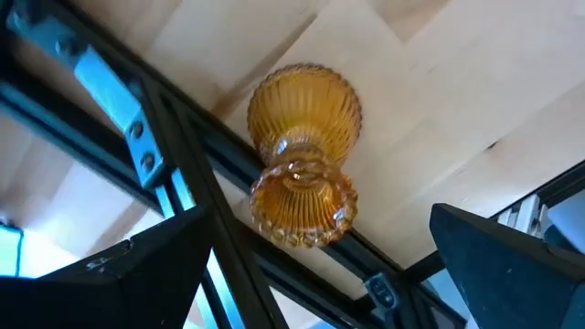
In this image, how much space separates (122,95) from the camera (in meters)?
0.144

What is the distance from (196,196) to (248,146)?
79mm

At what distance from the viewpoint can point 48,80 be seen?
0.593 feet

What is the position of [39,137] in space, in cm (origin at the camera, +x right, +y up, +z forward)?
(-17.0, 2.0, 19.5)

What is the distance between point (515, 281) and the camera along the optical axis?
68 mm

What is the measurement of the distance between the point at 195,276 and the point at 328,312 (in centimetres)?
18.5

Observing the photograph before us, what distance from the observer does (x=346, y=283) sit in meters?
0.253

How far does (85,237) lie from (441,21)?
0.308 metres

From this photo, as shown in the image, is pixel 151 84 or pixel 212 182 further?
pixel 151 84

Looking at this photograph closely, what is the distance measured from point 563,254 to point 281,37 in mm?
156

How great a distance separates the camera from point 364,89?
18.6cm

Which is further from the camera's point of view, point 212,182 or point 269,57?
point 269,57

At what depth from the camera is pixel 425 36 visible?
0.169 metres

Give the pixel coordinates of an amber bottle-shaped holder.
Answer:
(304, 150)

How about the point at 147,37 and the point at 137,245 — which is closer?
the point at 137,245

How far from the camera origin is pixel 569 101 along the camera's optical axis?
19.1 centimetres

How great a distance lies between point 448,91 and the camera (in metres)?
0.187

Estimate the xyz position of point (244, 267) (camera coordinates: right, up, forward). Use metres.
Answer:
(-0.020, -0.041, 0.121)
